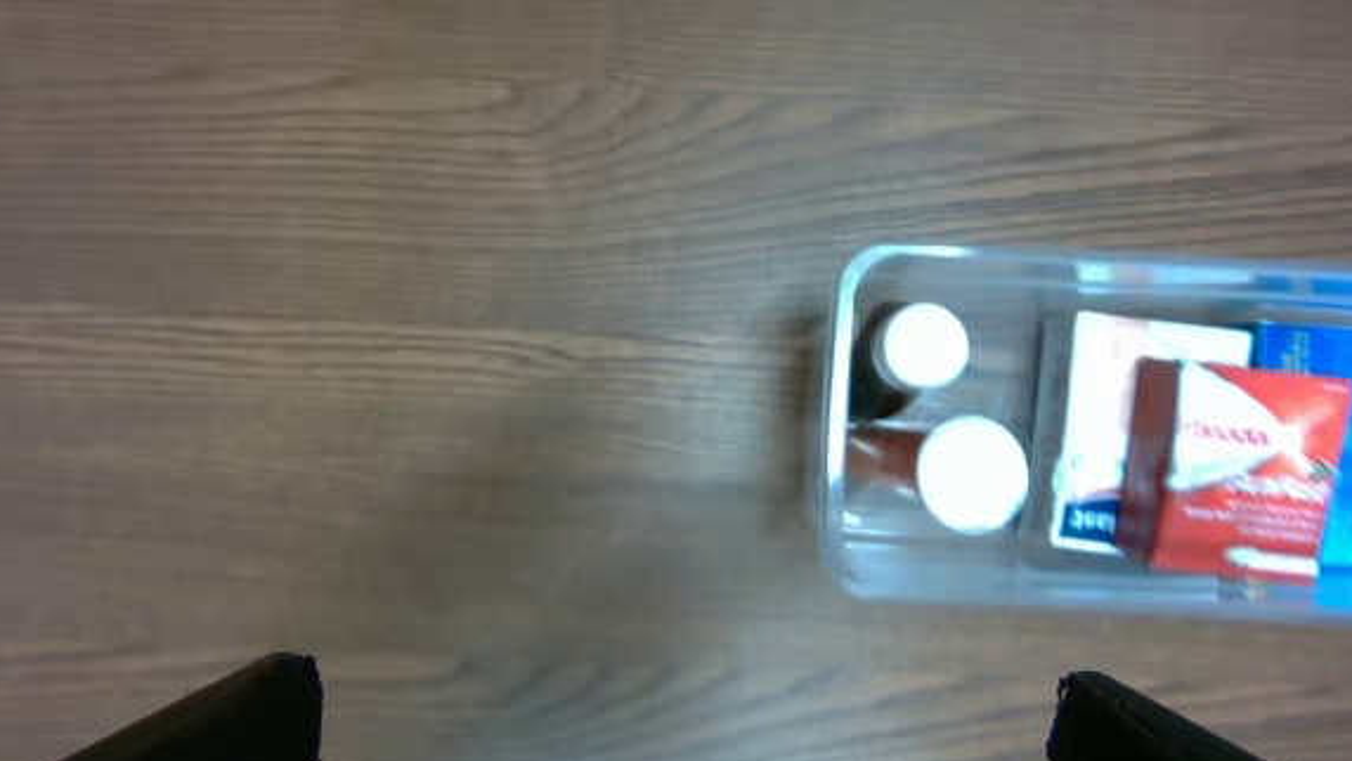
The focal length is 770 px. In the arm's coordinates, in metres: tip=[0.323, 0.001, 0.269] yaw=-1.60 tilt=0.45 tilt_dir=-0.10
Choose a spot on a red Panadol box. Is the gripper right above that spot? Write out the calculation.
Red Panadol box: pixel (1239, 428)
Where the gripper would land: (659, 494)
Error right in the picture ≈ 0.234 m
Error up in the picture ≈ 0.035 m
Picture right, in the arm's axes = (cos(yaw), sin(yaw)) = (cos(-1.60), sin(-1.60)) = (-0.029, -1.000)
Picture up, in the arm's axes = (-sin(yaw), cos(yaw)) = (1.000, -0.029)
Move = error right × picture right + error up × picture up = 0.234 × (-0.029, -1.000) + 0.035 × (1.000, -0.029) = (0.028, -0.235) m
Goal = tip + move = (0.323, 0.001) + (0.028, -0.235) = (0.351, -0.234) m
Distance to move = √(0.028² + (-0.235)²) = 0.237 m
Lined up (within 0.02 m)? 0.237 ≥ 0.02, so no
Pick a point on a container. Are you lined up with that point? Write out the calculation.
Container: pixel (1019, 306)
Where the gripper would land: (659, 494)
Error right in the picture ≈ 0.177 m
Error up in the picture ≈ 0.095 m
Picture right, in the arm's axes = (cos(yaw), sin(yaw)) = (cos(-1.60), sin(-1.60)) = (-0.029, -1.000)
Picture up, in the arm's axes = (-sin(yaw), cos(yaw)) = (1.000, -0.029)
Move = error right × picture right + error up × picture up = 0.177 × (-0.029, -1.000) + 0.095 × (1.000, -0.029) = (0.090, -0.180) m
Goal = tip + move = (0.323, 0.001) + (0.090, -0.180) = (0.413, -0.179) m
Distance to move = √(0.090² + (-0.180)²) = 0.201 m
Lined up (within 0.02 m)? 0.201 ≥ 0.02, so no
